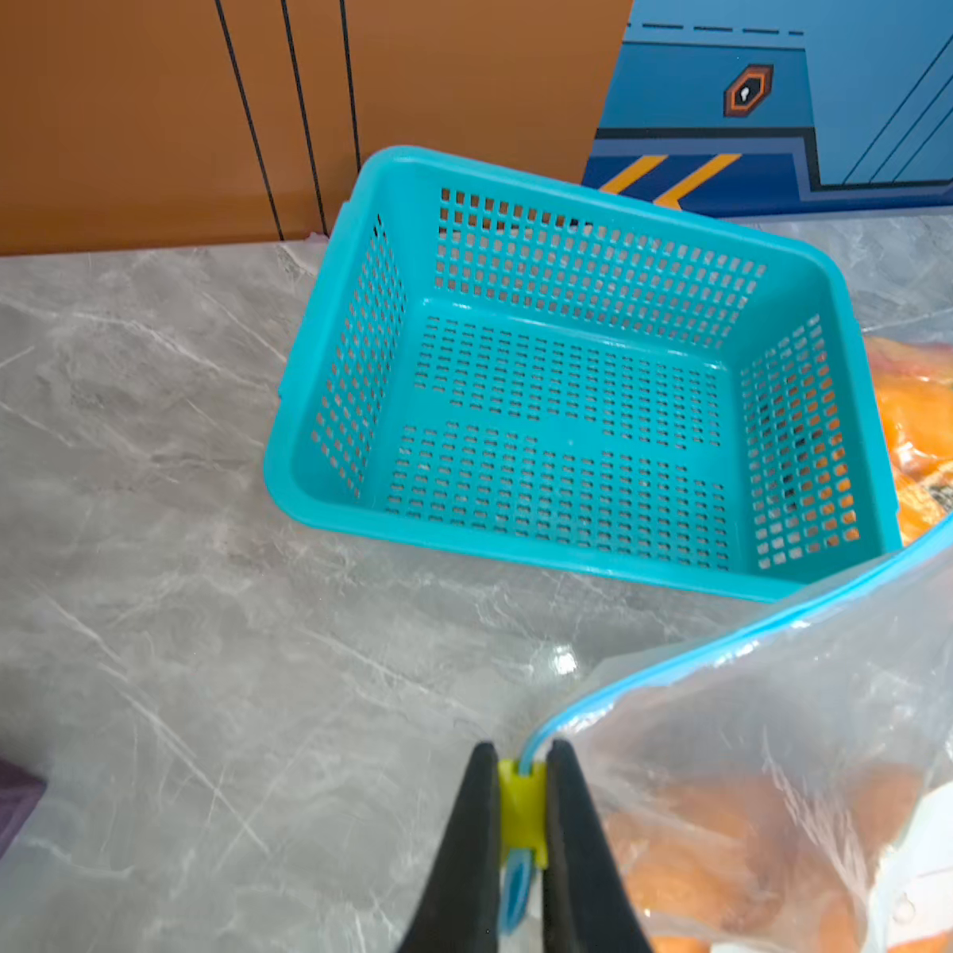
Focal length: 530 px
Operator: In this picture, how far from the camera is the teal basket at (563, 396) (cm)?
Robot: That's 43.0cm.
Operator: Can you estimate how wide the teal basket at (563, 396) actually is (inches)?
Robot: Somewhere near 14.0in.
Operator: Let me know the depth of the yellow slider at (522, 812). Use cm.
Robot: I'd say 8.4cm.
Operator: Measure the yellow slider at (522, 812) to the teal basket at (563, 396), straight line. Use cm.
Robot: Close to 36.3cm.
